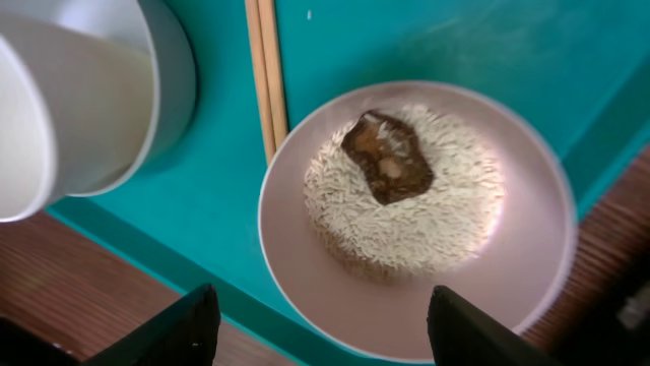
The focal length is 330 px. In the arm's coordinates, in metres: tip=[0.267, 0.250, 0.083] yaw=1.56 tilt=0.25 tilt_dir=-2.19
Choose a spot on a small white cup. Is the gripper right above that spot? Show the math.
Small white cup: pixel (75, 79)
Going straight down, the gripper lands at: (353, 211)
Gap right in the picture ≈ -0.094 m
Gap up in the picture ≈ 0.062 m
Picture right, in the arm's axes = (cos(yaw), sin(yaw)) = (cos(1.56), sin(1.56)) = (0.011, 1.000)
Picture up, in the arm's axes = (-sin(yaw), cos(yaw)) = (-1.000, 0.011)
Move = gap right × picture right + gap up × picture up = -0.094 × (0.011, 1.000) + 0.062 × (-1.000, 0.011) = (-0.063, -0.093) m
Goal = tip + move = (0.267, 0.250) + (-0.063, -0.093) = (0.204, 0.157) m
Distance to move = √((-0.063)² + (-0.093)²) = 0.112 m
Lined up (within 0.02 m)? 0.112 ≥ 0.02, so no
